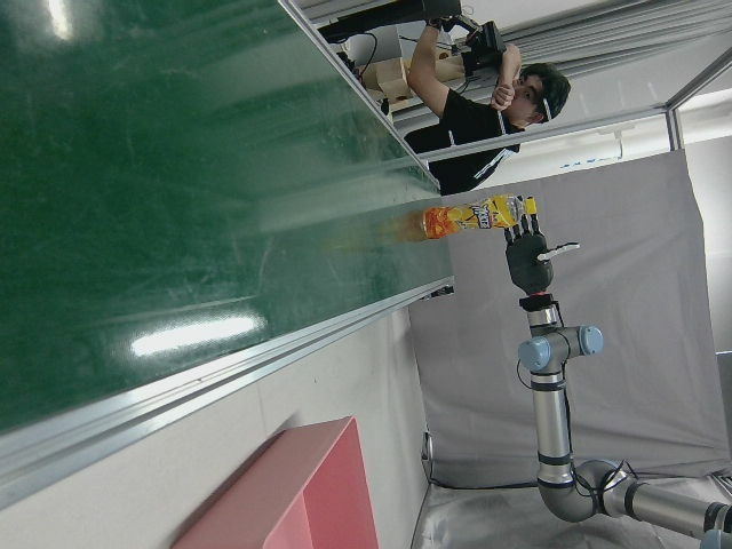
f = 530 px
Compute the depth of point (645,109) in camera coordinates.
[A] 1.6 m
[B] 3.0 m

A

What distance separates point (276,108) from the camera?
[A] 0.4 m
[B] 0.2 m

A

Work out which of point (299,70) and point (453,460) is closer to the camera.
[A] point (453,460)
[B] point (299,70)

B

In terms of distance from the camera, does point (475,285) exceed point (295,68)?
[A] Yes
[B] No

A

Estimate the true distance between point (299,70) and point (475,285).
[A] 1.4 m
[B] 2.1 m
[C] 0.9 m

A

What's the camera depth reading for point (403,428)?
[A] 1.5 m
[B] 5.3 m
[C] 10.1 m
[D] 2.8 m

A

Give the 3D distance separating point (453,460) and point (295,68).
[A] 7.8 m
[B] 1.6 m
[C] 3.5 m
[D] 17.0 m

B

